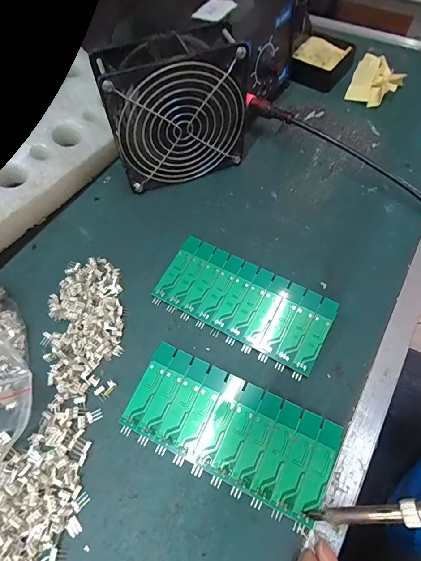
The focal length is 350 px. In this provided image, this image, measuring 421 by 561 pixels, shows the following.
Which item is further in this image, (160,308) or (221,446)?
(160,308)

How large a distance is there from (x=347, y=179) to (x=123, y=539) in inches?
13.91

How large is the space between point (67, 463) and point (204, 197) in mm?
252

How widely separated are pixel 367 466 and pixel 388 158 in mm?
297

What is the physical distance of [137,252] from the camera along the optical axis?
320 mm

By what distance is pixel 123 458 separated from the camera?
0.24 metres

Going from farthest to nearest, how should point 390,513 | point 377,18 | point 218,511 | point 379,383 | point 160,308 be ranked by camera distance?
point 377,18
point 160,308
point 379,383
point 218,511
point 390,513

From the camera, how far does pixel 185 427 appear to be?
240mm

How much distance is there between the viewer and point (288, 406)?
0.24 meters

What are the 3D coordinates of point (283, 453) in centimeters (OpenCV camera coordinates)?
(4.8, 11.4, 22.9)

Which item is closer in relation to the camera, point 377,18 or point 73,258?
point 73,258

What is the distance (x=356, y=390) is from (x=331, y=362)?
25 millimetres

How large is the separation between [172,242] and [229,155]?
4.21 inches

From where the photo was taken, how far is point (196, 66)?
0.869 feet

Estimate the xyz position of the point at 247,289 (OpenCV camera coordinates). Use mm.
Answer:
(30, 8, 287)

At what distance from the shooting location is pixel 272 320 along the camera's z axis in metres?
0.28

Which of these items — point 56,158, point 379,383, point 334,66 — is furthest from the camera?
point 334,66

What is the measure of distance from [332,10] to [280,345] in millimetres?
701

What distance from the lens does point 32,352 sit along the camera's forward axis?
0.27 meters

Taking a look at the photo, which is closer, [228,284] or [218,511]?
[218,511]

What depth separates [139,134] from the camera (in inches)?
11.71

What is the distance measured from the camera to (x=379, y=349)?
10.57 inches

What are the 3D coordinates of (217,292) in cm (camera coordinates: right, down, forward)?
(0.6, 1.0, 28.8)
